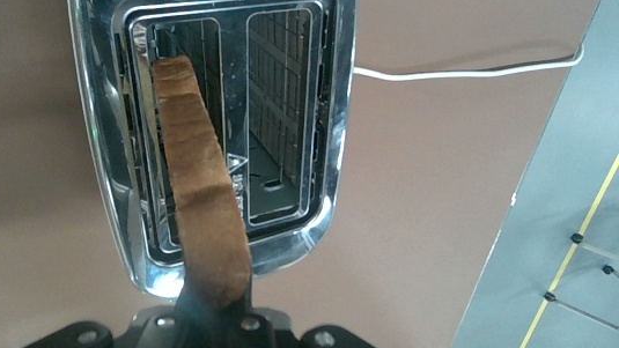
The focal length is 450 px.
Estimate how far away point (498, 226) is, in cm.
76.0
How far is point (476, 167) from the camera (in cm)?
66.2
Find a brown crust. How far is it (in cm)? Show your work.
Position in the image: (197, 184)
Opposite edges: (171, 186), (229, 176)
Apparent size = √((229 − 171)² + (186 − 176)²) = 59 px
Real size ≈ 2.0 cm
Depth = focal length × real size / apparent size = 450 × 2.0 / 59 = 15.3 cm
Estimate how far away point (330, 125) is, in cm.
28.4
